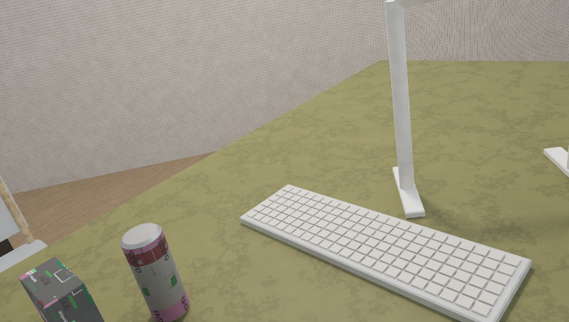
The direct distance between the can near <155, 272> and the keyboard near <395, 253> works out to 32.3 cm.
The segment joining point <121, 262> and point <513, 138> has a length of 78.5 cm.
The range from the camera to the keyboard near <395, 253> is 58.2 cm.
